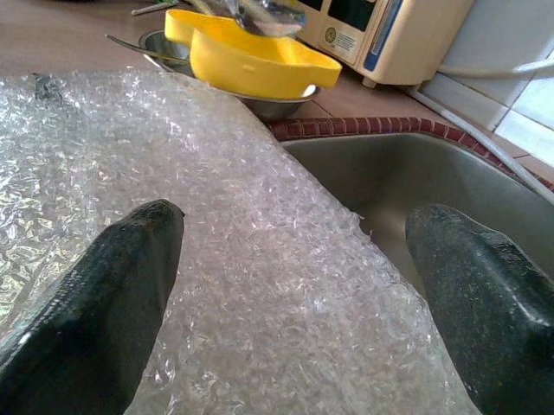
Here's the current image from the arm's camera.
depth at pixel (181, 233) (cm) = 9.8
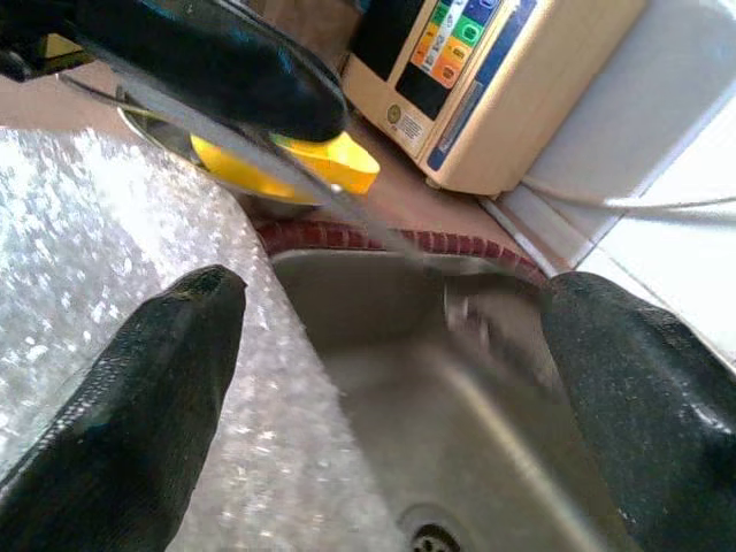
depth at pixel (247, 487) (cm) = 13.8
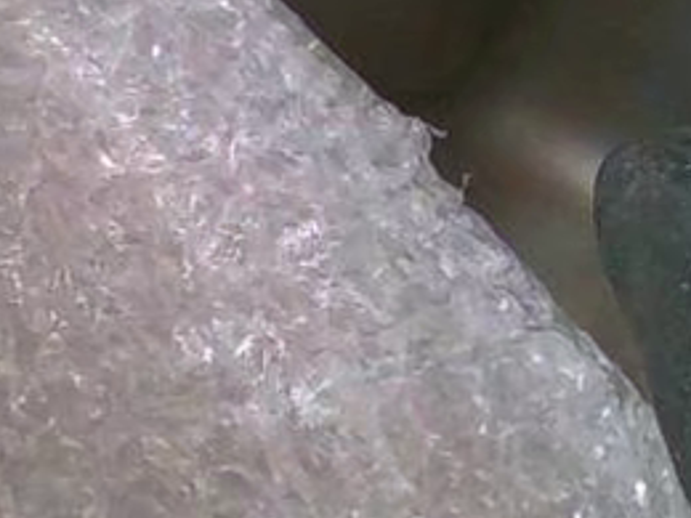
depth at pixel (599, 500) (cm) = 13.9
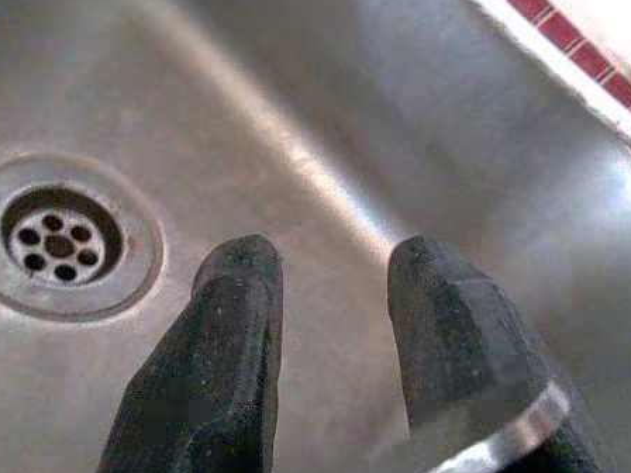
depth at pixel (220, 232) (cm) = 30.1
